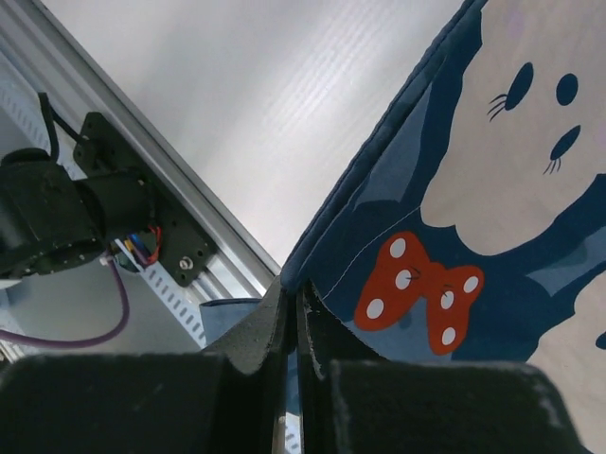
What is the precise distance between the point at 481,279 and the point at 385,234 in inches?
3.44

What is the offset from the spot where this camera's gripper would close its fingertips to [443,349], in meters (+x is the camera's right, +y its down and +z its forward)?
(0.081, 0.046, 0.055)

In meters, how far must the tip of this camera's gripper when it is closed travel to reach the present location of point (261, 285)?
0.200

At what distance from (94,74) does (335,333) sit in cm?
39.9

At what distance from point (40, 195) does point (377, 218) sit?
249 mm

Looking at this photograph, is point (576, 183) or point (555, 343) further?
point (555, 343)

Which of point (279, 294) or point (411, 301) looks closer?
point (279, 294)

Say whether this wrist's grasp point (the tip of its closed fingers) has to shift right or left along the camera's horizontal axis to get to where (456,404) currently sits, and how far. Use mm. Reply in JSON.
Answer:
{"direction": "right", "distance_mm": 17}

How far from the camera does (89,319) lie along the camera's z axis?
20.08 inches

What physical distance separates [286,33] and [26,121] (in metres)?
0.370

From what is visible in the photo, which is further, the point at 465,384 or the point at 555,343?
the point at 555,343

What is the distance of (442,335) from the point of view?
0.664 ft

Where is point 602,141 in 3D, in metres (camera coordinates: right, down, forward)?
(0.160, -0.047, 0.195)

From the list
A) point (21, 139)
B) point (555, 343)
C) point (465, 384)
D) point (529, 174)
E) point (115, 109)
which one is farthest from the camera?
point (21, 139)

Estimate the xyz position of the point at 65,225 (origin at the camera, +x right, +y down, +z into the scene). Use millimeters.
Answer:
(-177, -3, 274)

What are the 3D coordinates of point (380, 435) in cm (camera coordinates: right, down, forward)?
(0.6, 1.7, 3.0)

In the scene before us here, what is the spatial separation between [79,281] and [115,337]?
90 mm

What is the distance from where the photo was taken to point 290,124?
0.926 ft

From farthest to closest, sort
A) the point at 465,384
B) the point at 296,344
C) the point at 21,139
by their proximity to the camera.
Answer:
the point at 21,139 > the point at 296,344 > the point at 465,384

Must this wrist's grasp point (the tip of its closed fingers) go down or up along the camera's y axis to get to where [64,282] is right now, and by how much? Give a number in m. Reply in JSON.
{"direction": "down", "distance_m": 0.053}

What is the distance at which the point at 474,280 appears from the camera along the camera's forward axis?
0.212 meters

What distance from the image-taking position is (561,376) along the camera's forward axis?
0.236 m

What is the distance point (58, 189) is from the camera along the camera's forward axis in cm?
27.8

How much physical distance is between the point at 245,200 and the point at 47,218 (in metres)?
0.148

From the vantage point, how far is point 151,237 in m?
0.385

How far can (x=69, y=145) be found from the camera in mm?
412

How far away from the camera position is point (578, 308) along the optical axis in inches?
8.84
